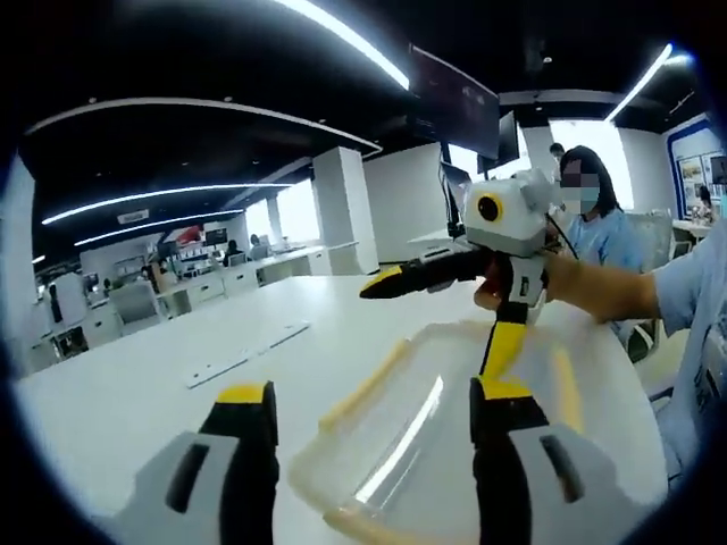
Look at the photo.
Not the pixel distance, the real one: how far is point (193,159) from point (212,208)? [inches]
Best guess: 108.2 inches.
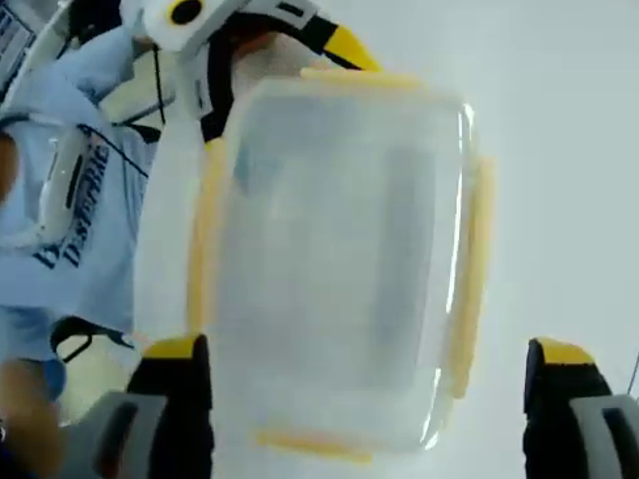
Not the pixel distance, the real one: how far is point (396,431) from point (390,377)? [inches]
Best guess: 2.2 inches.
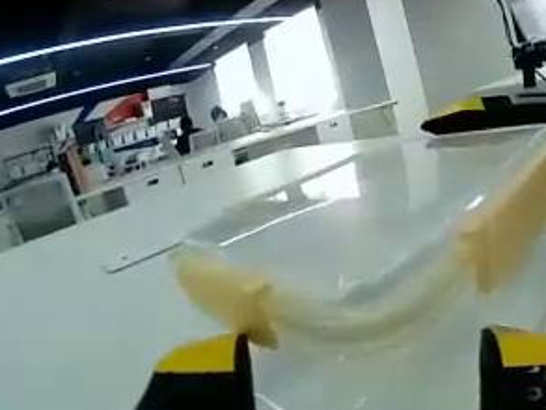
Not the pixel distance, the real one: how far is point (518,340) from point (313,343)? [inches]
Best guess: 2.3 inches.
